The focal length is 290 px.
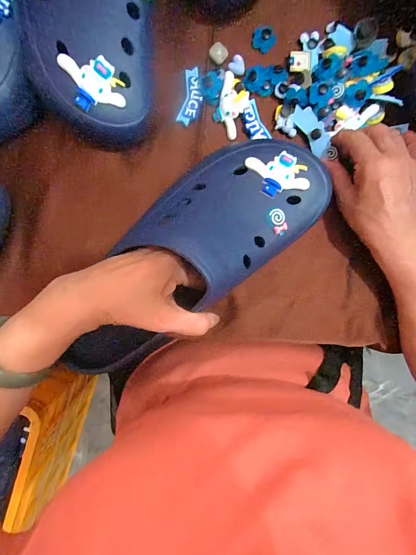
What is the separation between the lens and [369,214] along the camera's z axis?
0.277m

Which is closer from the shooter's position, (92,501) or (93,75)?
(92,501)

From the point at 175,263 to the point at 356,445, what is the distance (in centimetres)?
18.5

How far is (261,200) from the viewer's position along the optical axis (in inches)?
10.20

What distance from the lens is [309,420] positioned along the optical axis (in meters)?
0.229

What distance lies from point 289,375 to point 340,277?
122mm

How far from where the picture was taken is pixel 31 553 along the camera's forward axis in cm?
17.5

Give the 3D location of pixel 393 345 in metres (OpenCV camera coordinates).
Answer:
(0.205, 0.075, 0.324)

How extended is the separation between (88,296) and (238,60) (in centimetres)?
29.1

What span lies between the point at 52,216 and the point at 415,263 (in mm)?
370

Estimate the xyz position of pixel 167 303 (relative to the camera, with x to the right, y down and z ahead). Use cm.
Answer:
(-3.3, 2.1, 24.0)

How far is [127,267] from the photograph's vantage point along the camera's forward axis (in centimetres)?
23.5

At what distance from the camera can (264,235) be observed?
25.7 cm

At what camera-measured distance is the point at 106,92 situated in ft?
0.842

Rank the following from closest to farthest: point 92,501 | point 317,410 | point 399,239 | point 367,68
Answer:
point 92,501 → point 317,410 → point 399,239 → point 367,68

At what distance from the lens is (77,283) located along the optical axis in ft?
0.765

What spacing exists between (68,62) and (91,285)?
0.619 ft

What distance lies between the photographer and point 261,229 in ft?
0.842

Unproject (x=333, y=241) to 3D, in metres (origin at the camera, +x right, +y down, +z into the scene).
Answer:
(0.141, -0.041, 0.331)

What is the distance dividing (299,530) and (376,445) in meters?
0.081

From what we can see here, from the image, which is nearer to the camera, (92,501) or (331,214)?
(92,501)

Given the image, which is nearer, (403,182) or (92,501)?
(92,501)

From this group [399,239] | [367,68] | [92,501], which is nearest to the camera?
[92,501]
